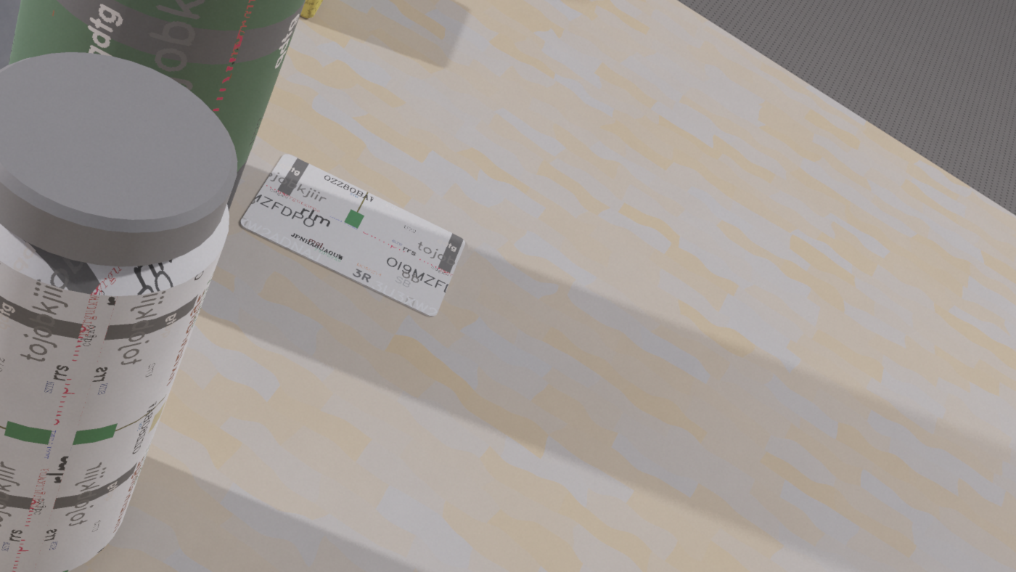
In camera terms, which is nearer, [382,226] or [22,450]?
[22,450]

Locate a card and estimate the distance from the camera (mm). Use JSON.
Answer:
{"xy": [355, 234], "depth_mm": 539}

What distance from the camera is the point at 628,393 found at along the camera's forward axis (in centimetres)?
54.1

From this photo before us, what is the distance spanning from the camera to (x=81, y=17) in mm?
404

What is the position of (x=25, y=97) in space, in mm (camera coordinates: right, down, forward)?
(-110, -43, 300)

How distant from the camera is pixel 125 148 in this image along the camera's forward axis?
302 millimetres

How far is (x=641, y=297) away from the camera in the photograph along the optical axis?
23.19 inches

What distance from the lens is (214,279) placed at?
0.492 meters

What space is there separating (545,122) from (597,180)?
0.043m

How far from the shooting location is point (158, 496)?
0.418 m

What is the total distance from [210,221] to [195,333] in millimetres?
175

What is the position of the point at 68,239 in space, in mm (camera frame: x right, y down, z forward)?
(-96, -10, 286)

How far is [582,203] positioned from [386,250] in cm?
11.9

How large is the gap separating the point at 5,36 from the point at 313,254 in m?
0.157

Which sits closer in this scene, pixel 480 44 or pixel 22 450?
pixel 22 450

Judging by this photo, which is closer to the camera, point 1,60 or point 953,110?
point 1,60

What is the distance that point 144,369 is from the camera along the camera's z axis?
325 millimetres

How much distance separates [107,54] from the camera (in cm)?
40.8
